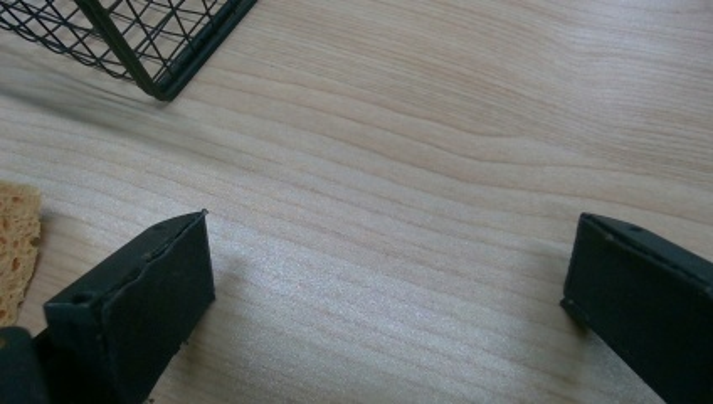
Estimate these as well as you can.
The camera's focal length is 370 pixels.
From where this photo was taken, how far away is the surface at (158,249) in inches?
2.6 in, roughly.
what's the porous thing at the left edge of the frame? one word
sponge
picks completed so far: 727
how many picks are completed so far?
727 picks
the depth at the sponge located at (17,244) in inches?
Looks like 3.8 in.
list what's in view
A black wire mesh basket, a tan sponge and two dark gripper fingers over a light wood-grain surface.
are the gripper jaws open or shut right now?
open
